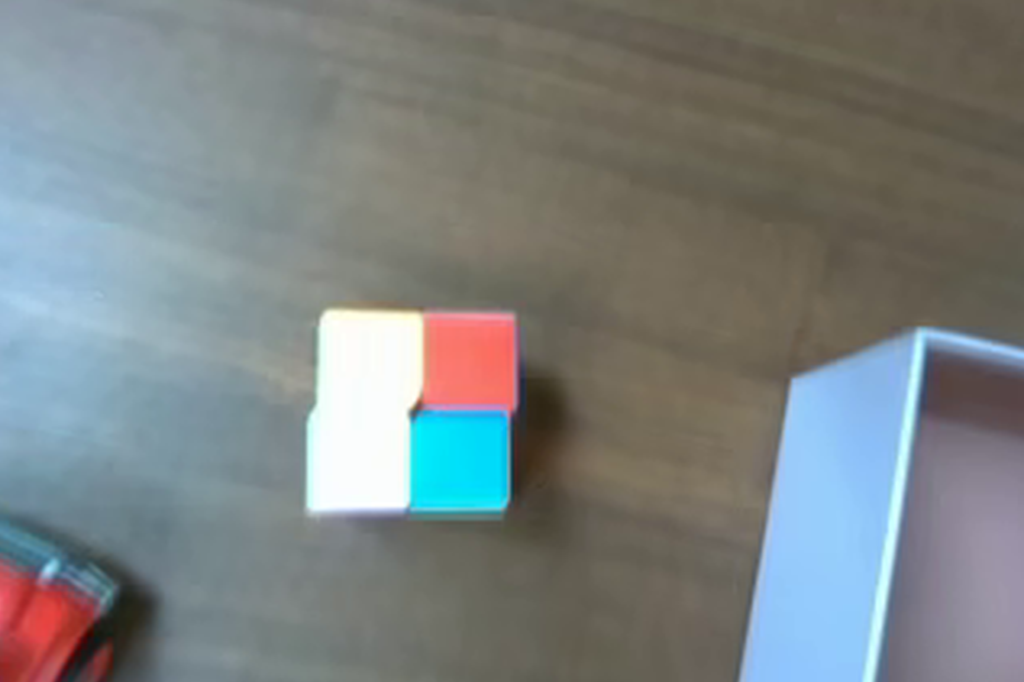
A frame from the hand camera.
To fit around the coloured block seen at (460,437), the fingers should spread 0.024 m.
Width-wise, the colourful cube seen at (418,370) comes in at 0.049 m.
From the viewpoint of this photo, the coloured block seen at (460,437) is 0.265 m away.
